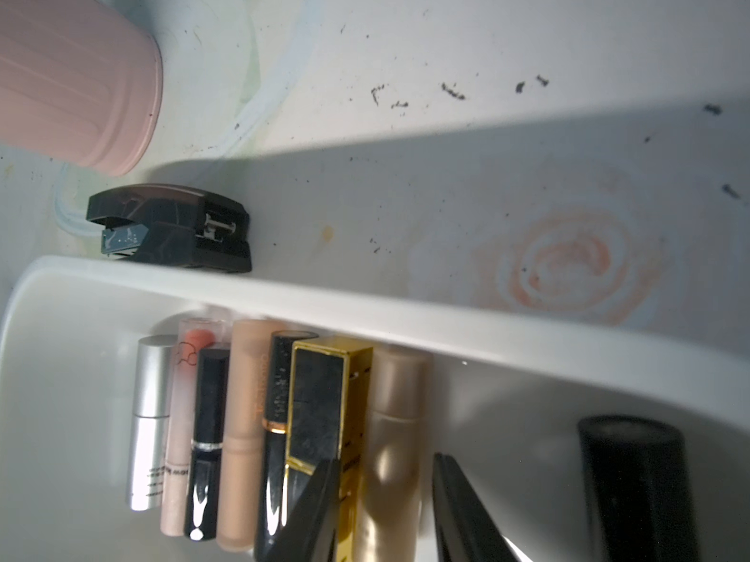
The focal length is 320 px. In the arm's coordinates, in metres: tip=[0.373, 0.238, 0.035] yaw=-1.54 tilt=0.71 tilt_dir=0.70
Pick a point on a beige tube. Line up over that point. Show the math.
Beige tube: at (399, 386)
Going straight down, the gripper lands at: (378, 468)
Gap right in the image ≈ 0.007 m
Gap up in the image ≈ 0.024 m
Image right, in the arm's axes = (cos(yaw), sin(yaw)) = (cos(-1.54), sin(-1.54)) = (0.031, -1.000)
Image up, in the arm's axes = (-sin(yaw), cos(yaw)) = (1.000, 0.031)
Move = gap right * image right + gap up * image up = 0.007 * (0.031, -1.000) + 0.024 * (1.000, 0.031) = (0.024, -0.006) m
Goal = tip + move = (0.373, 0.238) + (0.024, -0.006) = (0.397, 0.232) m
Length of the move = sqrt(0.024^2 + (-0.006)^2) = 0.025 m
Already lined up (within 0.02 m)? 0.025 >= 0.02, so no
